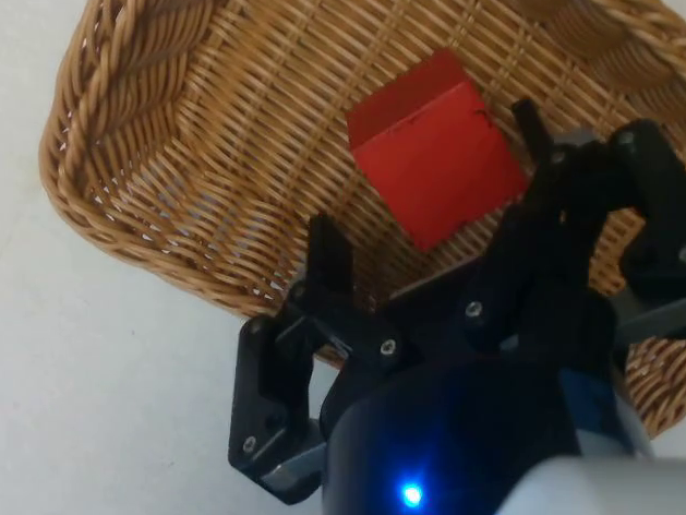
Checking: how far is pixel (229, 228) from my camera right now in cm? Return JSON.
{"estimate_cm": 29.4}
Checking: how far is pixel (621, 120) from my camera right now in cm? Return JSON.
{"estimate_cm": 29.1}
Checking: how far is pixel (361, 184) from my camera right now in cm? Return JSON.
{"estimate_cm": 30.5}
Checking: how far is pixel (165, 26) from my camera right now in cm? Return JSON.
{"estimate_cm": 24.7}
Checking: how far is pixel (124, 38) from my camera right now in cm? Return JSON.
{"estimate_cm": 22.9}
Checking: how far is pixel (51, 273) from my camera right now in cm? Return JSON.
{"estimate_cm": 34.1}
how far is it pixel (51, 273) to pixel (361, 184)
Report lengths in cm. Return JSON.
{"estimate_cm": 16.6}
